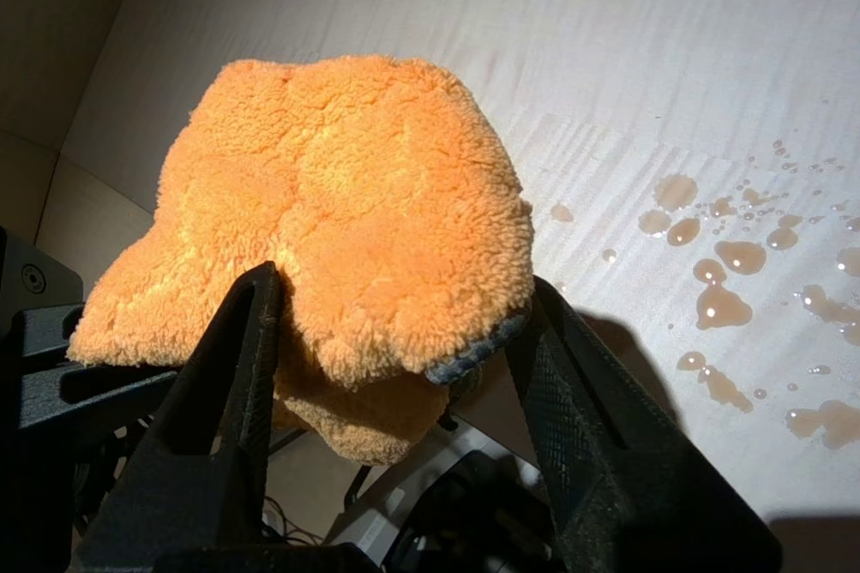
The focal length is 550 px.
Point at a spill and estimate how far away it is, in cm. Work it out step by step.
Location: (848, 426)
Edges: (835, 399), (839, 447)
Size in the image = sqrt((839 - 835)^2 + (447 - 399)^2) = 48 px
Real size ≈ 2.2 cm
Depth = focal length * real size / size in the image = 550 * 2.2 / 48 = 25.2 cm
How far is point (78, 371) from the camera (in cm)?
16.2
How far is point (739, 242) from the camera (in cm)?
28.7
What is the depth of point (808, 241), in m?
0.271
